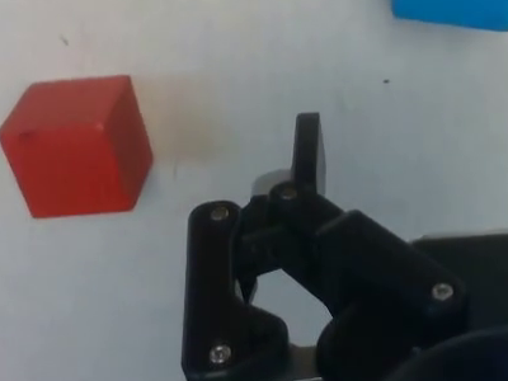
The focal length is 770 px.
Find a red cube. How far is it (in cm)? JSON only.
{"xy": [73, 137], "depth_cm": 35.0}
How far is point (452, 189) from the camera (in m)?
0.431
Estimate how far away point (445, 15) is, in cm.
31.5
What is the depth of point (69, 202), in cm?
37.2
